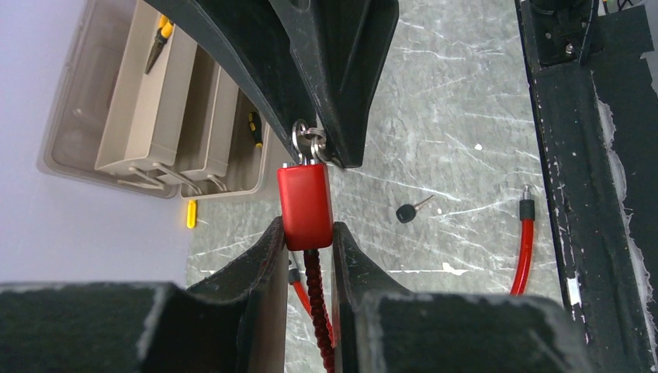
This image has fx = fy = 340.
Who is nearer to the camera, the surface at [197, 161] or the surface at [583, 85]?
the surface at [583, 85]
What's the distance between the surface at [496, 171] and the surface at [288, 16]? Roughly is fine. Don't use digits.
forty-two centimetres
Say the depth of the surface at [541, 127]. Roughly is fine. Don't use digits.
forty-four centimetres
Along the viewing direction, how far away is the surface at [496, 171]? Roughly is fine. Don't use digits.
forty-six centimetres
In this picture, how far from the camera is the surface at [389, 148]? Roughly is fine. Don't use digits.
fifty-six centimetres
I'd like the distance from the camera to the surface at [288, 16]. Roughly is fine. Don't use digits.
twelve centimetres
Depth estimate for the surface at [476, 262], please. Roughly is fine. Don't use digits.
forty-four centimetres
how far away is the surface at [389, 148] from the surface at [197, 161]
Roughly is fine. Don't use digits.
thirty-three centimetres
